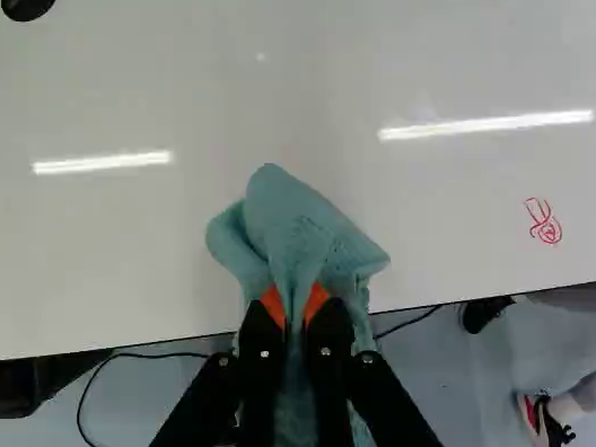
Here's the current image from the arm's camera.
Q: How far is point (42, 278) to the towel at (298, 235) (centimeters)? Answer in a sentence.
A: My estimate is 33.8 centimetres.
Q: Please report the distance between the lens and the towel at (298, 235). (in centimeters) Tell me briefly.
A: Roughly 18.9 centimetres.
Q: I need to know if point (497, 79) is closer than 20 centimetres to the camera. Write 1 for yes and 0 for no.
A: 0
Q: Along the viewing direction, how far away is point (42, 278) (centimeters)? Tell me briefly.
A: Roughly 31.1 centimetres.
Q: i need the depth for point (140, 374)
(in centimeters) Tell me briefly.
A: Approximately 100.1 centimetres.
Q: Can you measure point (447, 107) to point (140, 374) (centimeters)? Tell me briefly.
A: 127.3 centimetres or so.
